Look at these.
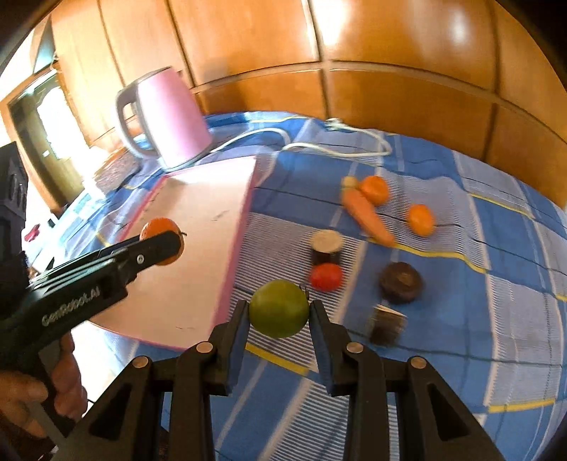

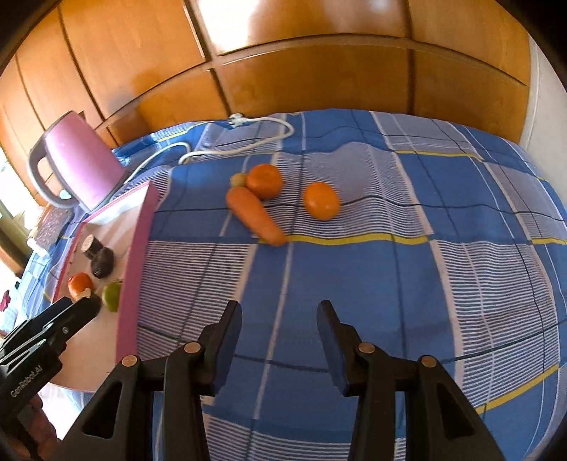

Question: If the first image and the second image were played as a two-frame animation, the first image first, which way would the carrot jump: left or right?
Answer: left

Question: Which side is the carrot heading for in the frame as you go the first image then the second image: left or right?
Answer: left

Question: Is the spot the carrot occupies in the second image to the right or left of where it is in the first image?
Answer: left

